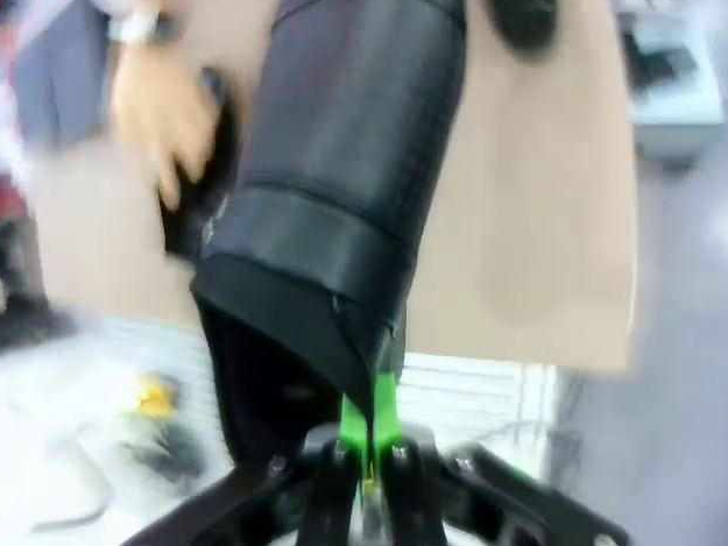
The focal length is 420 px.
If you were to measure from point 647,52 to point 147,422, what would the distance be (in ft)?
4.524

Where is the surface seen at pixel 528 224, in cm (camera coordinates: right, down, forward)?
(16.3, -4.9, 39.8)

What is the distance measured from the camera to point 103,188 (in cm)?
66.9

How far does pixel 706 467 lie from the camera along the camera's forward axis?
103.8cm

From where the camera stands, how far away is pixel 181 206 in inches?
18.18

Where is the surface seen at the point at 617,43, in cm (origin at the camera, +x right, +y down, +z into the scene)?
(25.0, -22.8, 32.1)

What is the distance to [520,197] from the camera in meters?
0.396

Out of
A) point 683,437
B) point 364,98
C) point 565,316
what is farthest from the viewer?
point 683,437

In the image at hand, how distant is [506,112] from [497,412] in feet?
1.366

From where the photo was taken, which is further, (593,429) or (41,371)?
(41,371)

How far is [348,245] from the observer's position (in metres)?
0.113

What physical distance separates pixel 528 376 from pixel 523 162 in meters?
0.313

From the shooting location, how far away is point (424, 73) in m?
0.130

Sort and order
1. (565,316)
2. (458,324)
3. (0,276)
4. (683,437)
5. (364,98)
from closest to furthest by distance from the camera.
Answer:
(364,98)
(565,316)
(458,324)
(683,437)
(0,276)

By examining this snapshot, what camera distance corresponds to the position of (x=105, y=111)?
1.806 feet

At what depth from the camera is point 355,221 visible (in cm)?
11.6

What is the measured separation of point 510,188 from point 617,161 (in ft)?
0.373

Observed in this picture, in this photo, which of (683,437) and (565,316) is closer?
(565,316)

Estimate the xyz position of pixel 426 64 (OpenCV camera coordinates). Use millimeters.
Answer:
(21, -70, 130)

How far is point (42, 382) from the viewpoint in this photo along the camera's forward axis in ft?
4.685

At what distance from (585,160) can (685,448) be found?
1360mm

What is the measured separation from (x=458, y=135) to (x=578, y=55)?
6.03 inches

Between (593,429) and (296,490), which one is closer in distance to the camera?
(296,490)
